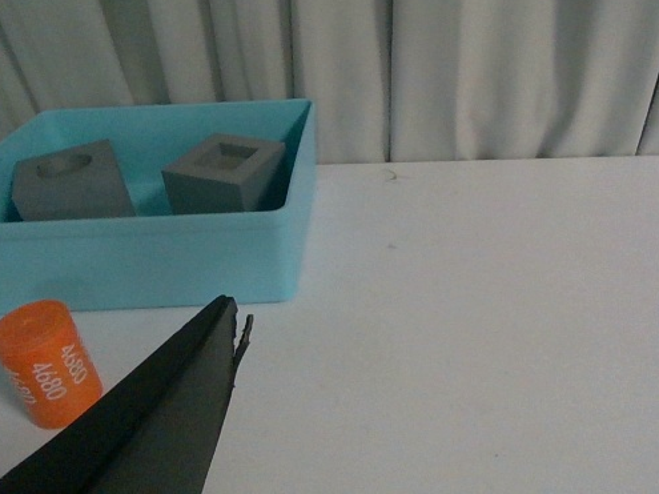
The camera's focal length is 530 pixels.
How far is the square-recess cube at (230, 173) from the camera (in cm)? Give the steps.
True span ≈ 10.8 cm
Edge pixels: (163, 173), (276, 173)
Span in pixels = 276 − 163 = 113 px
Distance from the camera = focal length × true span ÷ span in pixels = 530 × 10.8 ÷ 113 = 50.7 cm
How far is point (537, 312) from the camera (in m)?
0.459
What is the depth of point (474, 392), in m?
0.390
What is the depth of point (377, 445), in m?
0.356
